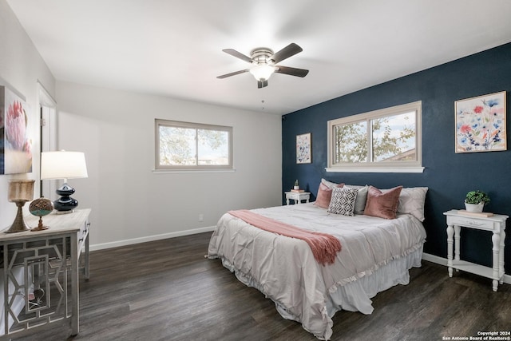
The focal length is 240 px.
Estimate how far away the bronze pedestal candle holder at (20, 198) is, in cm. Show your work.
Edges: (21, 178), (18, 232)
True size: about 37.7 cm
Apparent size = sqrt((21 - 18)^2 + (232 - 178)^2) = 54 px
Depth = focal length * true size / apparent size = 240 * 37.7 / 54 = 167.6 cm
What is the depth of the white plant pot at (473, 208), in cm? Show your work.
Edges: (465, 207), (483, 208)
True size: about 19.7 cm
Apparent size = sqrt((483 - 465)^2 + (208 - 207)^2) = 18 px
Depth = focal length * true size / apparent size = 240 * 19.7 / 18 = 262.7 cm
